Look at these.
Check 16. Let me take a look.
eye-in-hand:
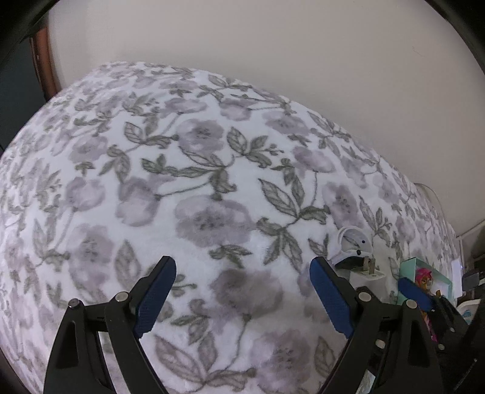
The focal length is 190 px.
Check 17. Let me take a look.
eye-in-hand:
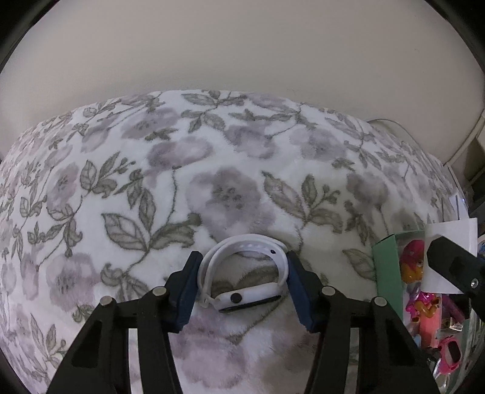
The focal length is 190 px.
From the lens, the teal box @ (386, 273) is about 0.11 m away.
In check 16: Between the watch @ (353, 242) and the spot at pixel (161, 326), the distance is 0.23 m.
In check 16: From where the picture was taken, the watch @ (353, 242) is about 0.20 m away.
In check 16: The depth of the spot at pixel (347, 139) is 0.29 m.
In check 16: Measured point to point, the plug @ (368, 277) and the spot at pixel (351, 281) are 0.02 m apart.
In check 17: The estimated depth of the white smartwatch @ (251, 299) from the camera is 0.09 m.
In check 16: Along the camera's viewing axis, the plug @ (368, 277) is 0.14 m out.
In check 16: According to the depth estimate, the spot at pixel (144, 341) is 0.12 m from the camera.
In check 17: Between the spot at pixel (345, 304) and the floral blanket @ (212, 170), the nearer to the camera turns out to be the spot at pixel (345, 304).
